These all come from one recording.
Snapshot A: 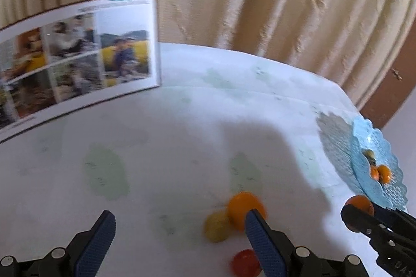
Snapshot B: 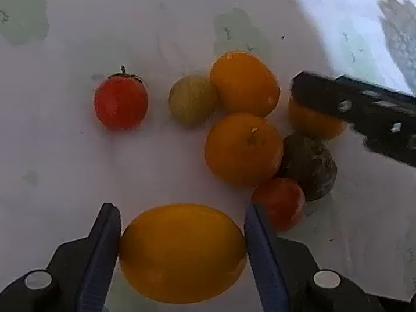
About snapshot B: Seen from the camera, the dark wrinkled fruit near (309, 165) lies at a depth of 18.2 centimetres.
